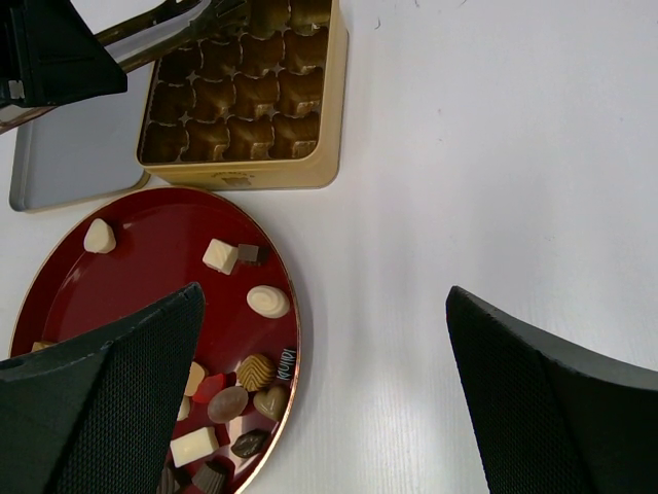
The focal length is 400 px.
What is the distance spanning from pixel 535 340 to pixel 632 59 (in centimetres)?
36.0

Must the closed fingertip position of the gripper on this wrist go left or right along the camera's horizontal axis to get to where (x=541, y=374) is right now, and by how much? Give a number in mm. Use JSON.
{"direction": "right", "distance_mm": 46}

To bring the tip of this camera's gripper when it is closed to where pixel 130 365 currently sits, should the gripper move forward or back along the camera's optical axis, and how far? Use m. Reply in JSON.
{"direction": "back", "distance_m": 0.054}

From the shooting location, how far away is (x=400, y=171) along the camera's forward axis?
0.359 m

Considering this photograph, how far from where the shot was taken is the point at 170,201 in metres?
0.403

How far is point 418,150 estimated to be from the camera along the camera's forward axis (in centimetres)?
36.0

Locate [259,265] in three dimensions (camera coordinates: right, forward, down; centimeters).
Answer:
(-6.3, 35.9, 1.6)

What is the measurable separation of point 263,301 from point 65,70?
0.699 ft

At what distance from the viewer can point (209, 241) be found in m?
0.388

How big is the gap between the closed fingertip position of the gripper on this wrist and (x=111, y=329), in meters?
0.072

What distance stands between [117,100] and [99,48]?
241 millimetres

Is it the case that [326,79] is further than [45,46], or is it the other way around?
[326,79]

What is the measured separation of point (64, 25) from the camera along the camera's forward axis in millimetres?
234

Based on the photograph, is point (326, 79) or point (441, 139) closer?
point (326, 79)

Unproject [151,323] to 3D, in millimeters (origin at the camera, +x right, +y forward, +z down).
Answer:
(-48, 107, 21)

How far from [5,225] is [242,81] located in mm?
338

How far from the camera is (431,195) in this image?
0.347m

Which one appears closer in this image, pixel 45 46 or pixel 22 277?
pixel 45 46

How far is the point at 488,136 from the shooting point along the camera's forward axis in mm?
347

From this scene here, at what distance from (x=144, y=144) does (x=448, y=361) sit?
32.9cm

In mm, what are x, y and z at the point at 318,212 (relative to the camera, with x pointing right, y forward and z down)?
(-11, 370, -31)

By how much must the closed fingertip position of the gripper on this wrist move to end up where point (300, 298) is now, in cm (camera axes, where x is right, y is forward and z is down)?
(-2.3, 20.5, 2.8)

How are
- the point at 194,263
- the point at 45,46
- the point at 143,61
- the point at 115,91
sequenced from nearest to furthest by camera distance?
1. the point at 45,46
2. the point at 115,91
3. the point at 143,61
4. the point at 194,263

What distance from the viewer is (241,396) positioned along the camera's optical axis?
1.072ft

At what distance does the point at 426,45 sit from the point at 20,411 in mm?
414

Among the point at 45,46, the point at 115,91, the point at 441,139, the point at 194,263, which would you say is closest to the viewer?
the point at 45,46

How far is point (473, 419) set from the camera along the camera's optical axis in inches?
4.83
